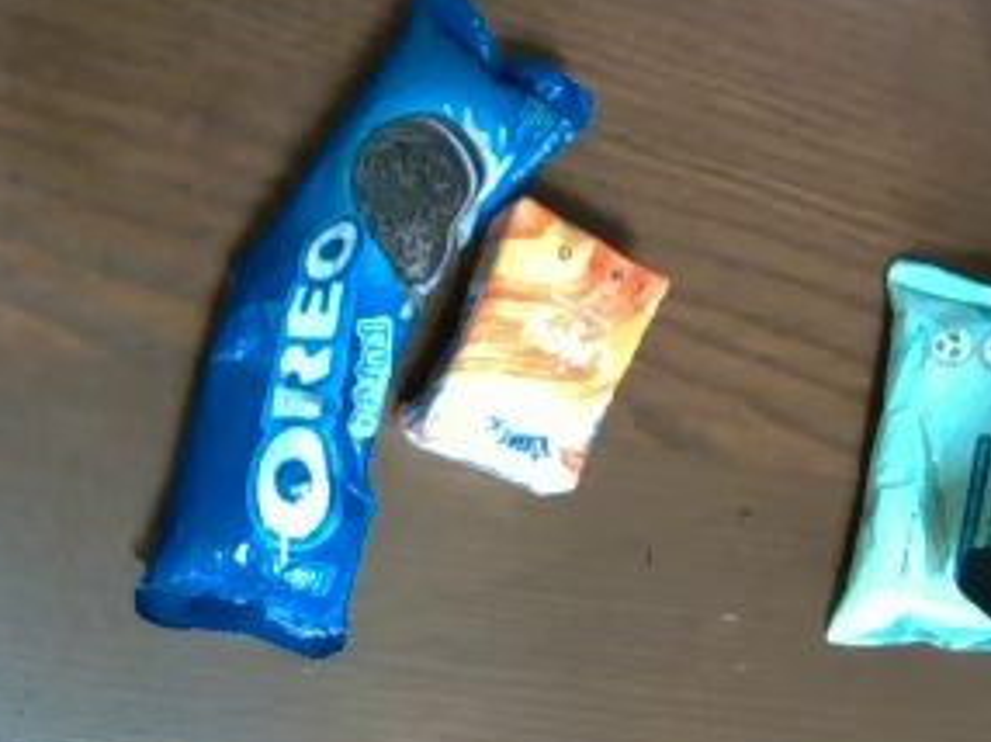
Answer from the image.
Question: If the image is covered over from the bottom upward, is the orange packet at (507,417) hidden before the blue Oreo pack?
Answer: yes

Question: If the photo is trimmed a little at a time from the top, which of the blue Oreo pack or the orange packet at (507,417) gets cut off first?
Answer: the blue Oreo pack

